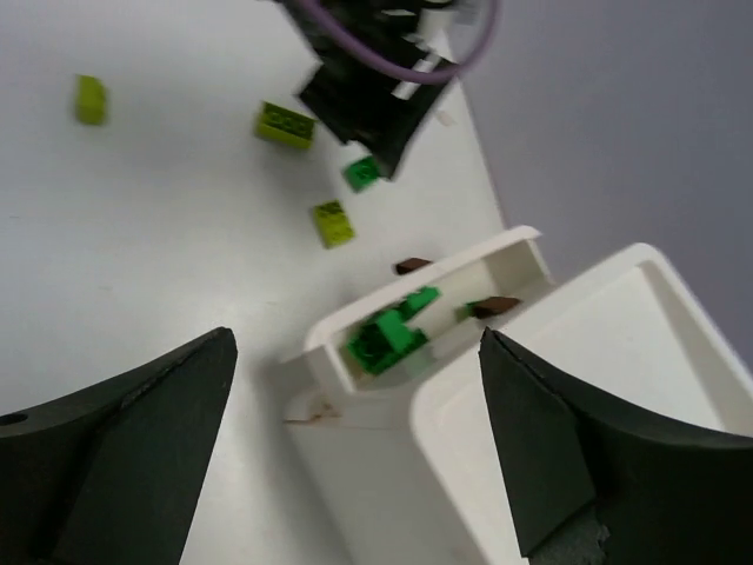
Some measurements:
> What's the distance from the claw tips to the green lego at (90, 91)? Tell me briefly.
Something like 426 mm.
